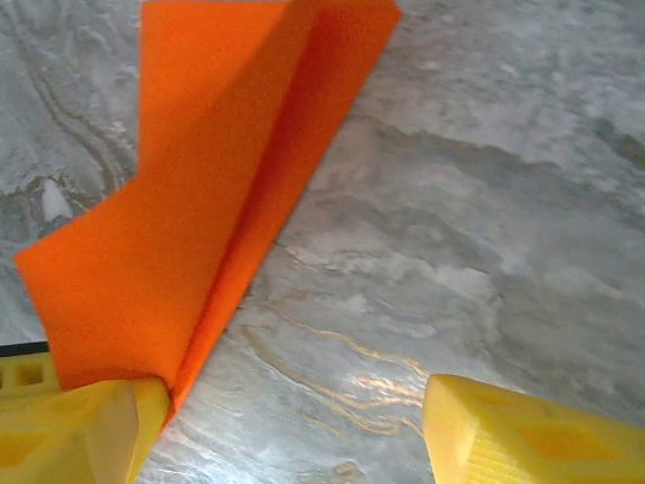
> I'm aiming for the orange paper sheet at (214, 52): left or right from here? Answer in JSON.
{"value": "left"}
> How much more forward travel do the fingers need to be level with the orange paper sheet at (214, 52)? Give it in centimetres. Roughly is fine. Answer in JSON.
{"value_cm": 7}
